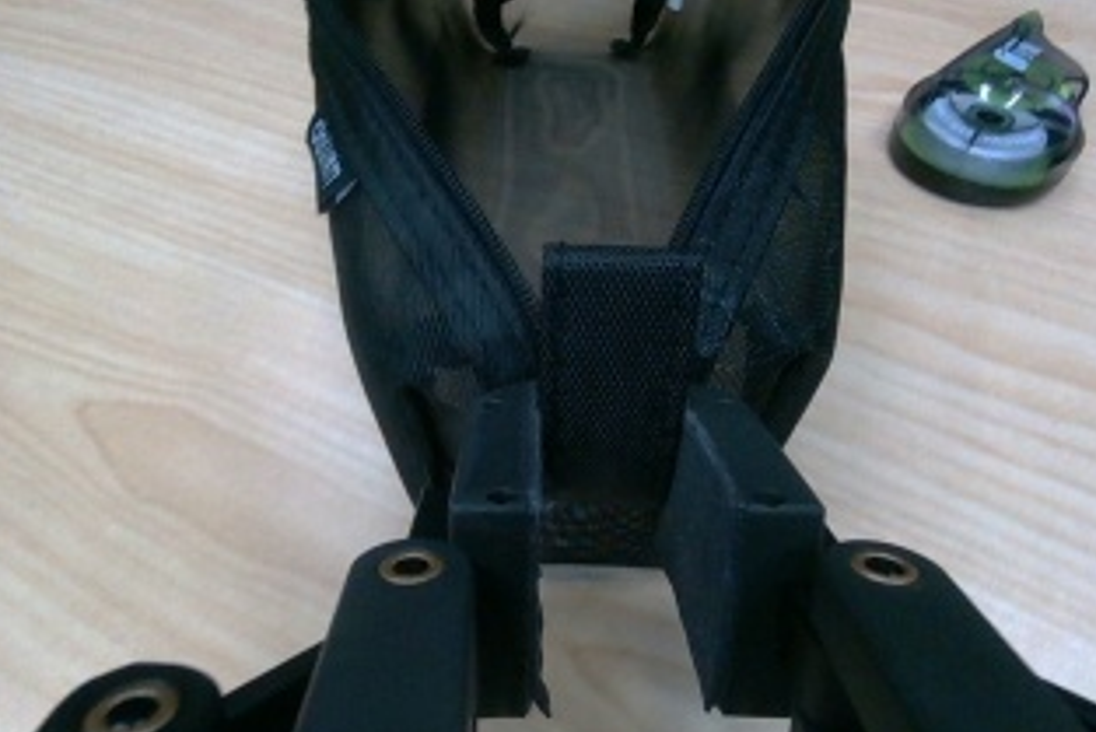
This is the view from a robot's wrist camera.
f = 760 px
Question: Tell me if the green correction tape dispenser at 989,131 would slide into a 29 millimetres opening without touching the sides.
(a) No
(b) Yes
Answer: a

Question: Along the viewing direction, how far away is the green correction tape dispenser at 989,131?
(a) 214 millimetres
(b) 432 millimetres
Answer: a

